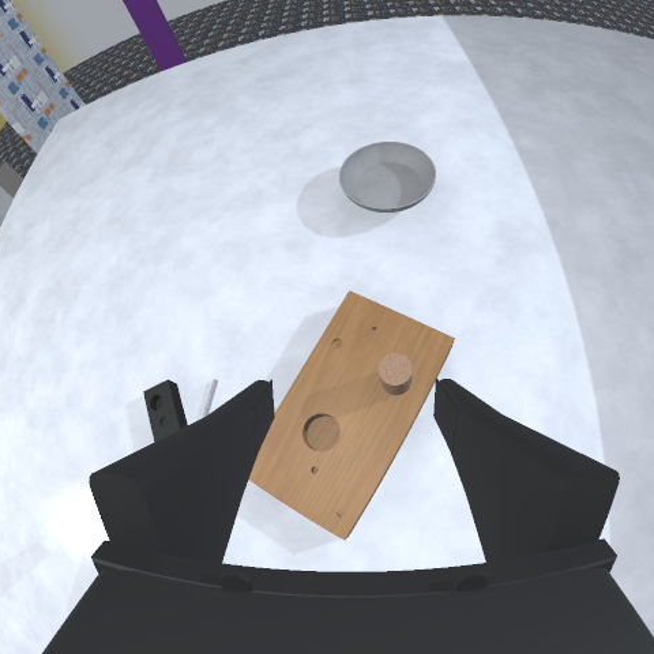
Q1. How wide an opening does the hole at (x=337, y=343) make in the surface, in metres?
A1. 0.010

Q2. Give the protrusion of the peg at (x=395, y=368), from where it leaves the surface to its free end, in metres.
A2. 0.035

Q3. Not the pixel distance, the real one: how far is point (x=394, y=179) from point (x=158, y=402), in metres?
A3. 0.362

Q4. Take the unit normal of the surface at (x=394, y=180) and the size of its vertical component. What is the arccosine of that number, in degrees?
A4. 0

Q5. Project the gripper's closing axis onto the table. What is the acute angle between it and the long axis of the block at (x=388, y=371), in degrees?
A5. 60

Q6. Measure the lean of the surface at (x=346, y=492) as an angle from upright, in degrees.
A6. 90

